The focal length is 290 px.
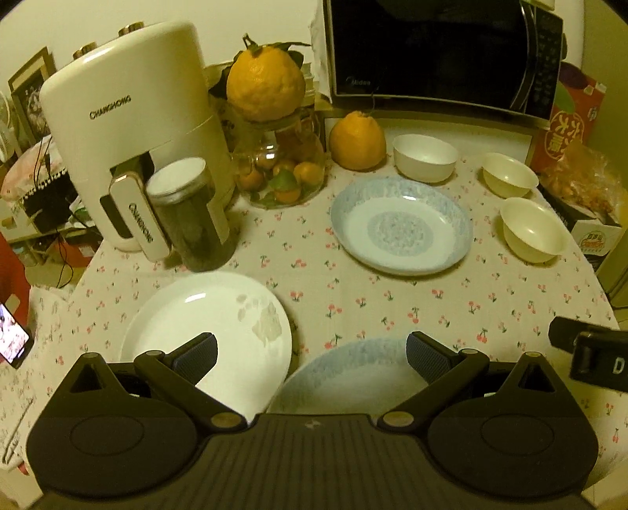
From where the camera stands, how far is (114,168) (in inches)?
10.73

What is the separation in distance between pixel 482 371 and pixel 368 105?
517 millimetres

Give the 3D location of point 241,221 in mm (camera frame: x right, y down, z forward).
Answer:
(-96, -62, 394)

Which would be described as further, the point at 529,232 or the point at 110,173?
the point at 529,232

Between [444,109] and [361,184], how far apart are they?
276 millimetres

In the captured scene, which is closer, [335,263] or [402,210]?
[335,263]

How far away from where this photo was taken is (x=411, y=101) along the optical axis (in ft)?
1.544

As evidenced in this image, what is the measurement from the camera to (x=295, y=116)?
344mm

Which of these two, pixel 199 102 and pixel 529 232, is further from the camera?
pixel 529 232

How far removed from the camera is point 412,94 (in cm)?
40.6

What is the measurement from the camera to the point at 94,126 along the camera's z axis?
0.231m

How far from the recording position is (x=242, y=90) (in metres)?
0.283

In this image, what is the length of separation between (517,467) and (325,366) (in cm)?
19.6

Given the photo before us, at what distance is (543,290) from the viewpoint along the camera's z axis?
0.277 m

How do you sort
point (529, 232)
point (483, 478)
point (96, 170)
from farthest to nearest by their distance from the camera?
point (529, 232) > point (96, 170) > point (483, 478)

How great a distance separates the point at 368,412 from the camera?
0.695ft

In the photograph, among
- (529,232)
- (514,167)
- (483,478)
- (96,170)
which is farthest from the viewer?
(514,167)

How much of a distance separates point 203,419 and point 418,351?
99 mm

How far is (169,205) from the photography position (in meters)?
0.263

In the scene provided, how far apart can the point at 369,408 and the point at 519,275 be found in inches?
9.76

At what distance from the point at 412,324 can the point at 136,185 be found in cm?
31.0

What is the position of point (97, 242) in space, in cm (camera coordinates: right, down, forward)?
(-68.1, -7.8, 74.8)

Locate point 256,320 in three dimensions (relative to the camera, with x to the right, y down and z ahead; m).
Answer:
(-0.053, 0.052, 0.277)
